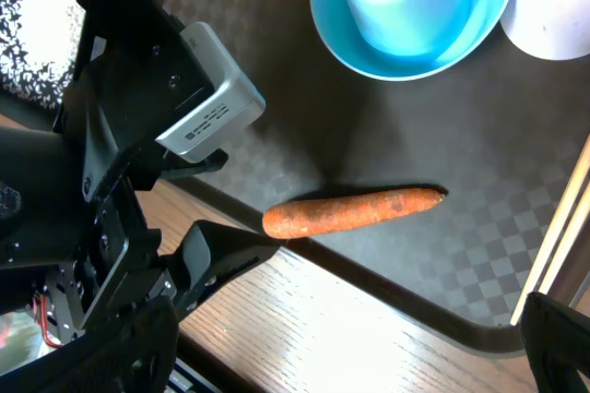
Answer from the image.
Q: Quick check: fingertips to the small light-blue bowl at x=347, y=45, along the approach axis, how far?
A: Looks like 17.8 cm.
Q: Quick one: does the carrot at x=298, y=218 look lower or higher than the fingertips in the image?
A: The carrot at x=298, y=218 is higher in the image.
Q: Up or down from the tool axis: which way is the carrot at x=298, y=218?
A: To aim directly at the carrot at x=298, y=218, the end effector must shift, in its own frame, down.
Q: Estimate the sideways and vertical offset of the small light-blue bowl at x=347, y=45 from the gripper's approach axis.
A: It's 0.3 cm right and 6.4 cm up in the gripper's frame.
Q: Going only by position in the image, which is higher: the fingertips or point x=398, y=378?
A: In the image, the fingertips appear higher than point x=398, y=378.
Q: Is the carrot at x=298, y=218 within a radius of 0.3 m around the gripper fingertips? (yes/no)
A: yes
